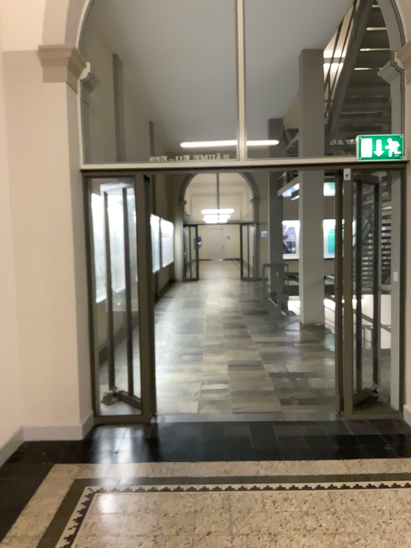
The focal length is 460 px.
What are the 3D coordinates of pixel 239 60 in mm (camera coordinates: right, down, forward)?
(283, -1678, 3717)

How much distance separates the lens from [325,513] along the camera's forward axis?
2584 mm

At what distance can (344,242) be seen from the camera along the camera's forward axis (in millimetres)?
3896

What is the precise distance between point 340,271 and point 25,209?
8.48ft

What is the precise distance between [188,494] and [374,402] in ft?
7.27

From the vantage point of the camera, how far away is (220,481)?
2.93 meters

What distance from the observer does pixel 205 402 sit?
433 centimetres

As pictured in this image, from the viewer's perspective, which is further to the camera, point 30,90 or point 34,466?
point 30,90

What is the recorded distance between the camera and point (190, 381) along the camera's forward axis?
194 inches

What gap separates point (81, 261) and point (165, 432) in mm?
1530

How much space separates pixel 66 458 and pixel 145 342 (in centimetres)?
110

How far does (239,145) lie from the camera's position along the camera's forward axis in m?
3.82

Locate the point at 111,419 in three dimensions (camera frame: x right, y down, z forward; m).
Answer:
(-0.79, 1.28, 3.91)

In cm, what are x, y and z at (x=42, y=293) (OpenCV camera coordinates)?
(-124, 19, 355)

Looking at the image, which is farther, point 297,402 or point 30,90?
point 297,402

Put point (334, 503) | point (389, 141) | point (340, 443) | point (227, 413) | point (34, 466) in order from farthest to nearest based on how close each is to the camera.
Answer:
point (227, 413)
point (389, 141)
point (340, 443)
point (34, 466)
point (334, 503)

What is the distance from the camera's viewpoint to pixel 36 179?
11.4 feet

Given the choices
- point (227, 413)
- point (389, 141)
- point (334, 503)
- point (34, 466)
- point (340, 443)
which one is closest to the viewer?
point (334, 503)

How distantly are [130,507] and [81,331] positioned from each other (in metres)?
1.47

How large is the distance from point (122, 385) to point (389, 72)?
12.3ft

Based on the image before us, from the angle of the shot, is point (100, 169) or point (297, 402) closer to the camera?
point (100, 169)

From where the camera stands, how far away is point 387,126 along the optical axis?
414 centimetres

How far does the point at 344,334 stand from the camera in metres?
3.90
